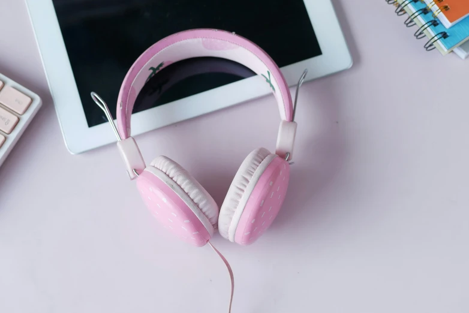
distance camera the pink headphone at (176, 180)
0.405 m

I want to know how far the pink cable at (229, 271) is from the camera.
0.437 m

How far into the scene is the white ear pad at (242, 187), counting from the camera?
0.407 m

